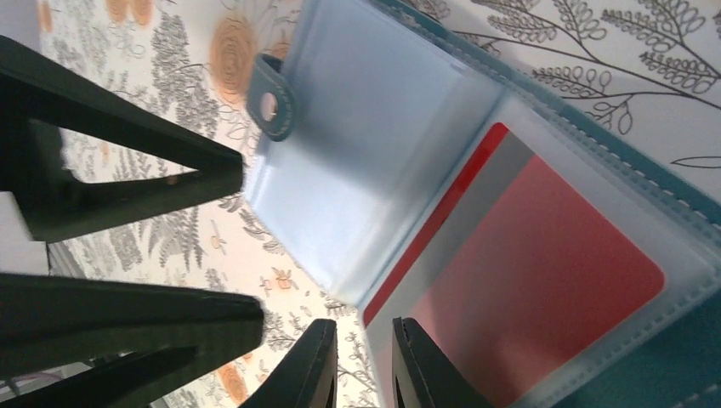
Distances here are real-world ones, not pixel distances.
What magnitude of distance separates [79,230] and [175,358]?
80mm

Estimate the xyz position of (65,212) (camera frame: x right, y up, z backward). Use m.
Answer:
(-0.103, -0.002, -0.126)

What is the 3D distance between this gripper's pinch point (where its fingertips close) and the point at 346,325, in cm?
6.8

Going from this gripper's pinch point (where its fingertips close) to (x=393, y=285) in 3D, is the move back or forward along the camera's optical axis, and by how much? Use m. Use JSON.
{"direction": "forward", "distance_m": 0.029}

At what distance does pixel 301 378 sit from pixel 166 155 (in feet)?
0.302

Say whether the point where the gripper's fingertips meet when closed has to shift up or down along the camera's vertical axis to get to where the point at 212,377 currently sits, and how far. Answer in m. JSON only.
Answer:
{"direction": "down", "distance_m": 0.088}

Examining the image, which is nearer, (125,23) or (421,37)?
(421,37)

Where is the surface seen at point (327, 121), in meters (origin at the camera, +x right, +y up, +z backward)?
(-0.011, 0.028, -0.120)

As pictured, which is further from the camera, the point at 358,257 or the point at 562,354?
the point at 358,257

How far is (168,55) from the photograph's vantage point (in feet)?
0.710

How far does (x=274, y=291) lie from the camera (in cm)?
19.0

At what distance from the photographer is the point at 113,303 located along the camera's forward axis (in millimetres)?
67

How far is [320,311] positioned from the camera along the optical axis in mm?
169

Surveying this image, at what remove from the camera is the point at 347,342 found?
0.161m

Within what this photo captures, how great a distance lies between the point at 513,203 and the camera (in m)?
0.084

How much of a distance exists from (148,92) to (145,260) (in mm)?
140

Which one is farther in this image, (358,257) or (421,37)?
(358,257)

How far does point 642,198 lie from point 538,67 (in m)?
0.047

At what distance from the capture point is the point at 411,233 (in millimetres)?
119

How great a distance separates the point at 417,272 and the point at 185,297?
6.6 cm

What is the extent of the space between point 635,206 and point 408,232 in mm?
67

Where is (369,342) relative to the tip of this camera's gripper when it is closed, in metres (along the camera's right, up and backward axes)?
(0.001, -0.015, -0.035)

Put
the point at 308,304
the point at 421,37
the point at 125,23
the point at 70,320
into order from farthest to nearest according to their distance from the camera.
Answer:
the point at 125,23
the point at 308,304
the point at 421,37
the point at 70,320

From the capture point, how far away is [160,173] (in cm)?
25.2

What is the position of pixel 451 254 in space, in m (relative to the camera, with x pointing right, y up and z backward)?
(0.024, -0.013, -0.100)

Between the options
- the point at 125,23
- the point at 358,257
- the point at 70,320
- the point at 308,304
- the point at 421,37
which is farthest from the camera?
the point at 125,23

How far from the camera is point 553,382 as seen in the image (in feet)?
0.231
